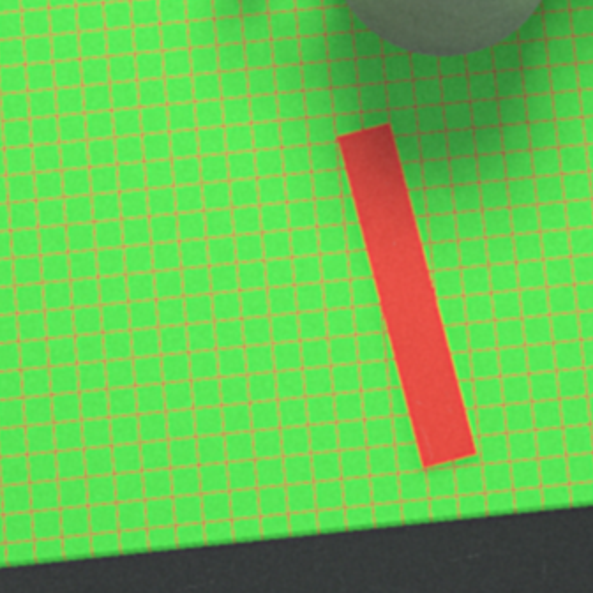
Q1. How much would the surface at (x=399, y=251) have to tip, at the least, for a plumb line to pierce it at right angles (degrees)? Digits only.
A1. 0

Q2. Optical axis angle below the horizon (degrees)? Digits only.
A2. 86

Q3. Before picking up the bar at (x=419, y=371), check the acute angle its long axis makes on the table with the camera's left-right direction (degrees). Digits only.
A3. 76

